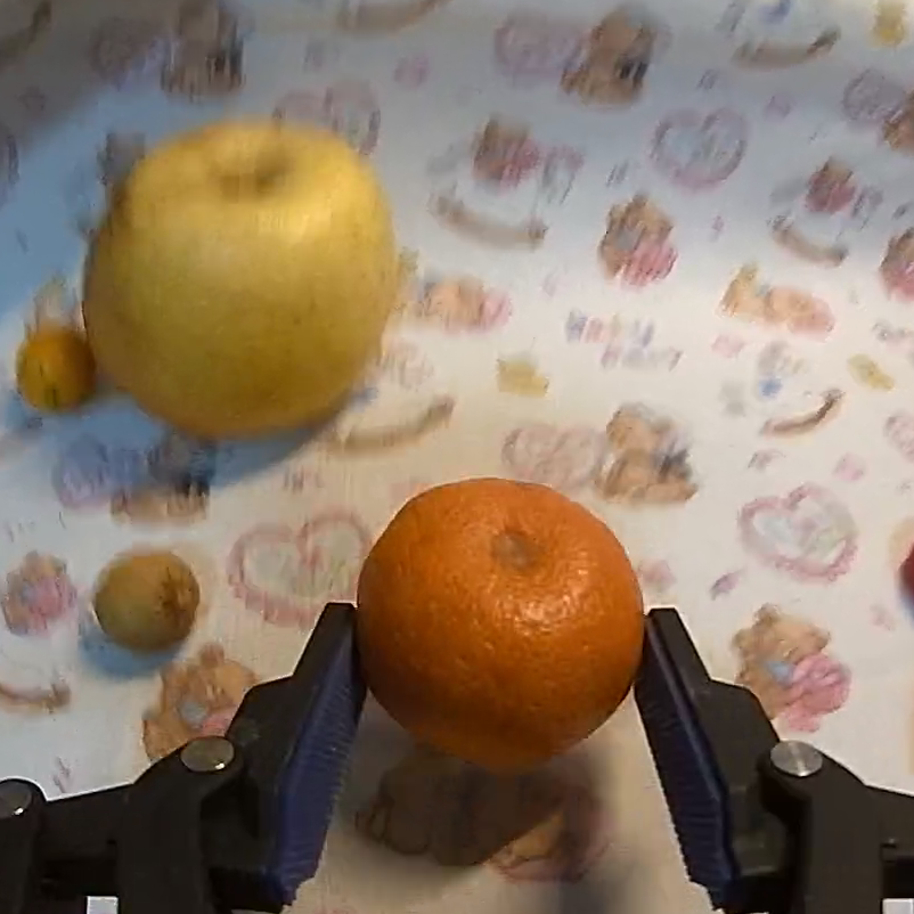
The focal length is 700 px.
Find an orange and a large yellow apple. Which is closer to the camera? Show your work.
Orange: at (499, 604), depth ~ 10.2 cm
Large yellow apple: at (241, 269), depth ~ 14.7 cm
Depths: 10.2 < 14.7
Closer: orange
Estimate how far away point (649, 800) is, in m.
0.128
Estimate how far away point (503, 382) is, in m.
0.215
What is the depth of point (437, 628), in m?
0.100
